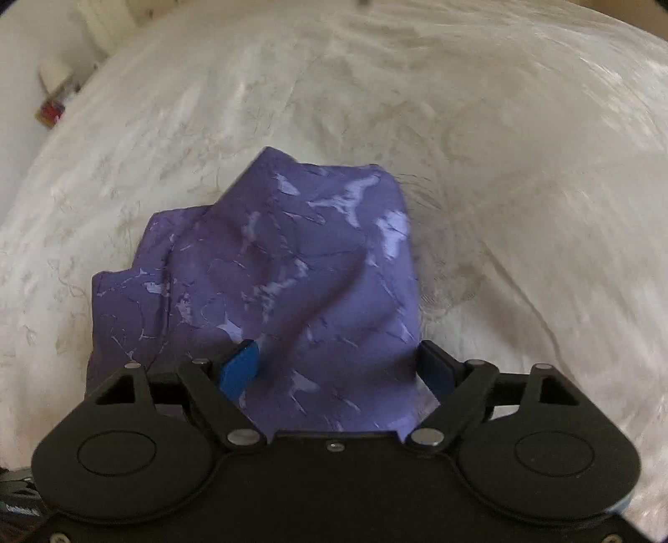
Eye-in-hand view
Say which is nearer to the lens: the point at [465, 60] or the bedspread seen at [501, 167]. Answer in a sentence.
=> Depth-wise, of the point at [465, 60] and the bedspread seen at [501, 167], the nearer is the bedspread seen at [501, 167].
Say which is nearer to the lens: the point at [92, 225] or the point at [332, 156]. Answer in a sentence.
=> Depth-wise, of the point at [92, 225] and the point at [332, 156], the nearer is the point at [332, 156].
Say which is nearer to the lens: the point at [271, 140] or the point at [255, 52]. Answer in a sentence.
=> Depth-wise, of the point at [271, 140] and the point at [255, 52], the nearer is the point at [271, 140].
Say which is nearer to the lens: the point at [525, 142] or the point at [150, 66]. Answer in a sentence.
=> Depth-wise, of the point at [525, 142] and the point at [150, 66], the nearer is the point at [525, 142].
